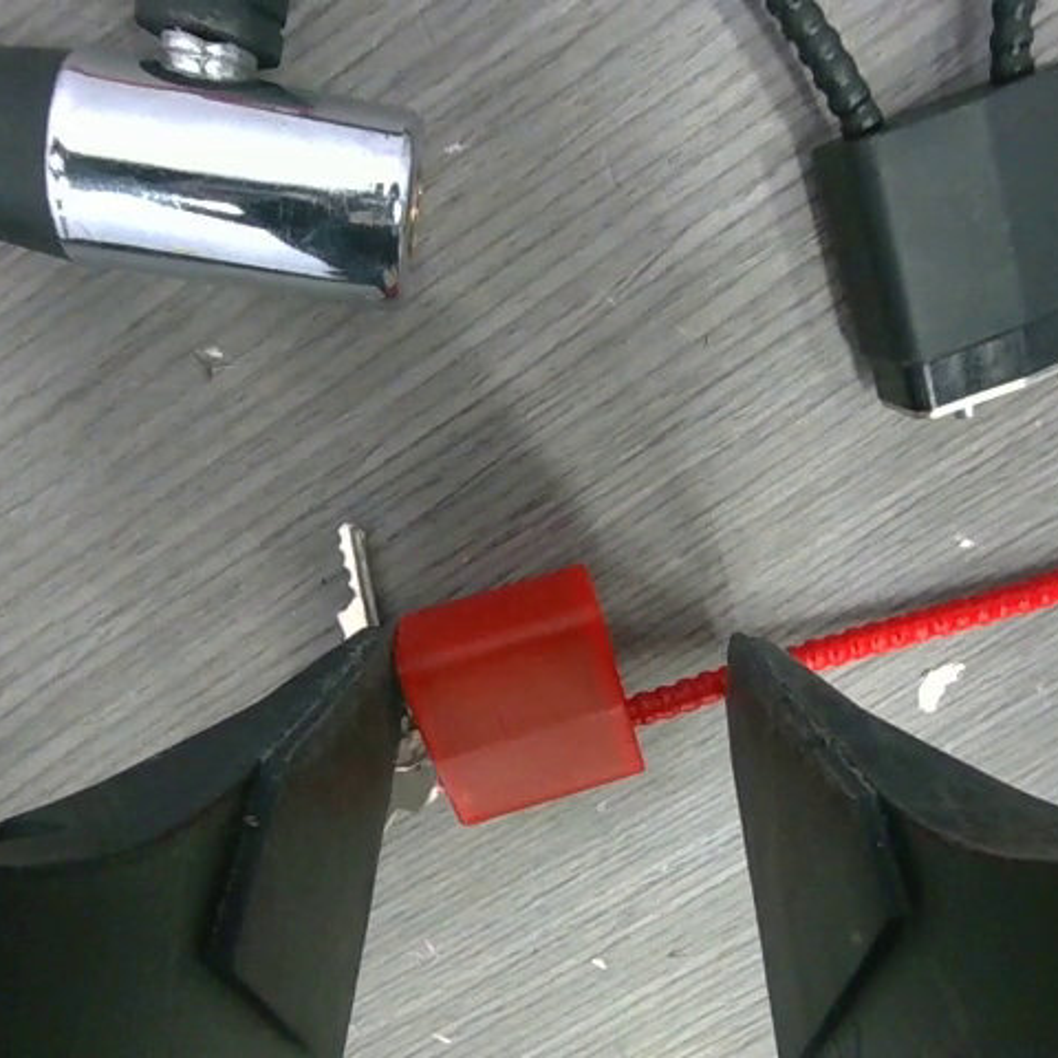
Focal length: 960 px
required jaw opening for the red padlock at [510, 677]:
1.2 in
